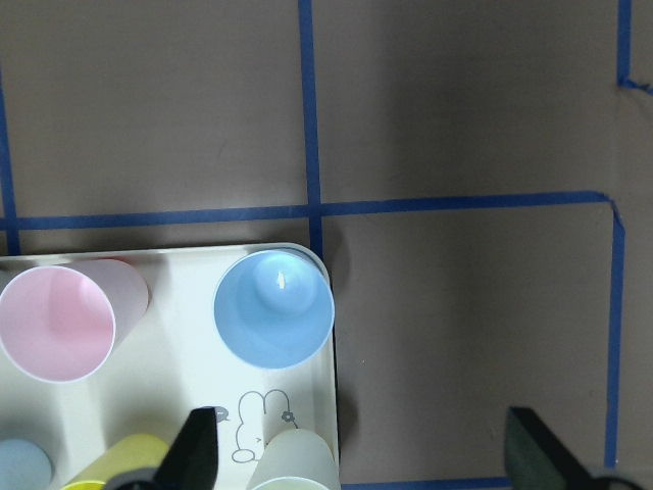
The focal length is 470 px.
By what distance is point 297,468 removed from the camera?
1.070 ft

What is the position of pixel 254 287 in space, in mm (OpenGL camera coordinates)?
(-59, -32, -374)

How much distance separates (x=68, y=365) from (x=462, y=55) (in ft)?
1.16

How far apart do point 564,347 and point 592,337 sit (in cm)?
2.4

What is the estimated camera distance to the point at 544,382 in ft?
1.28

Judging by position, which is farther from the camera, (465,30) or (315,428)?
(315,428)

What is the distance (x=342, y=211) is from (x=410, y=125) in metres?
0.08

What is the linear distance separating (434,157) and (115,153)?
0.804ft

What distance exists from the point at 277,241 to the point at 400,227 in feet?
0.32

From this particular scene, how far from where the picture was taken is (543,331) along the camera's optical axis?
38.5cm

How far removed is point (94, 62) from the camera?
0.35 meters

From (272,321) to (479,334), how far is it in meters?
0.17

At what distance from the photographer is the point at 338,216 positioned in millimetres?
372

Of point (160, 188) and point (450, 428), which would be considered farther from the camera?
point (450, 428)

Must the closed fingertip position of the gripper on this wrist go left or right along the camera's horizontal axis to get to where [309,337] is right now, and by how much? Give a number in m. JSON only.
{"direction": "left", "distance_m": 0.026}

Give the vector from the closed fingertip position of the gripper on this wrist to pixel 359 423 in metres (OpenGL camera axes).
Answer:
(0.013, -0.090, -0.236)

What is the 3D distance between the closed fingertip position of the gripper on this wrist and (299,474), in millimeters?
187

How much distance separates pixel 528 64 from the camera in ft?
1.17

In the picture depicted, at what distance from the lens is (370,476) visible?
40.3cm

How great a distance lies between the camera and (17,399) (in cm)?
38.7

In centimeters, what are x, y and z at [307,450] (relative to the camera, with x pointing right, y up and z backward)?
(-1.6, -15.3, -35.5)

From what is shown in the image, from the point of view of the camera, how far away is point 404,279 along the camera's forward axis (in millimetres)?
379

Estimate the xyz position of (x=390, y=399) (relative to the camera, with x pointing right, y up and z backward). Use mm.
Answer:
(51, -127, -393)

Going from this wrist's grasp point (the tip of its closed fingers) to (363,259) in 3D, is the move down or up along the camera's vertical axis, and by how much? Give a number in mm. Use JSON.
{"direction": "up", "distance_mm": 47}
